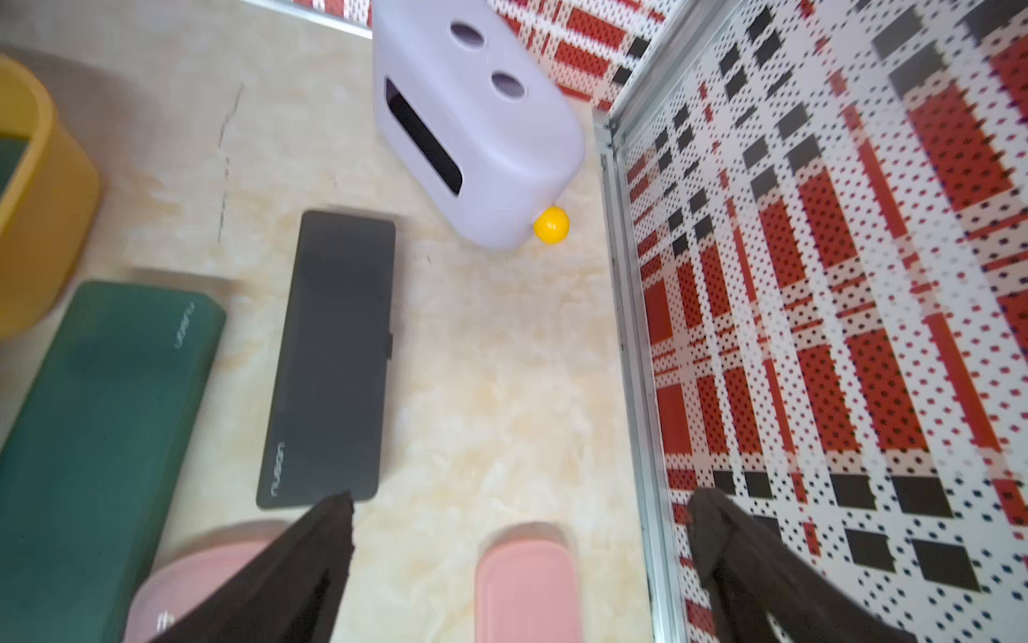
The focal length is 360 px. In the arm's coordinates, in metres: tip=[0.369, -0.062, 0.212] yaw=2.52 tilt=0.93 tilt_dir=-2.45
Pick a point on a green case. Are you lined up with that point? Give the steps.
Green case: at (91, 458)
Where the gripper would land, going straight down: (431, 502)
Gap right in the picture ~ -0.191 m
Gap up in the picture ~ 0.021 m
Picture right, in the arm's axes = (cos(yaw), sin(yaw)) = (cos(2.52), sin(2.52)) = (-0.813, 0.582)
Picture up, in the arm's axes = (-sin(yaw), cos(yaw)) = (-0.582, -0.813)
Move = gap right * picture right + gap up * picture up = -0.191 * (-0.813, 0.582) + 0.021 * (-0.582, -0.813) = (0.143, -0.128) m
New position = tip + move = (0.369, -0.062) + (0.143, -0.128) = (0.512, -0.190) m
Length of the move = sqrt(0.143**2 + (-0.128)**2) = 0.192 m
Lined up (within 0.02 m)? 0.192 >= 0.02, so no
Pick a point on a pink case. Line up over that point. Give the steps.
Pink case: at (526, 585)
Where the gripper would land, going straight down: (431, 502)
Gap right in the picture ~ 0.072 m
Gap up in the picture ~ -0.051 m
Picture right, in the arm's axes = (cos(yaw), sin(yaw)) = (cos(2.52), sin(2.52)) = (-0.813, 0.582)
Picture up, in the arm's axes = (-sin(yaw), cos(yaw)) = (-0.582, -0.813)
Move = gap right * picture right + gap up * picture up = 0.072 * (-0.813, 0.582) + (-0.051) * (-0.582, -0.813) = (-0.029, 0.083) m
New position = tip + move = (0.369, -0.062) + (-0.029, 0.083) = (0.340, 0.021) m
Length of the move = sqrt((-0.029)**2 + 0.083**2) = 0.088 m
Lined up to begin with (within 0.02 m)? 0.088 >= 0.02, so no
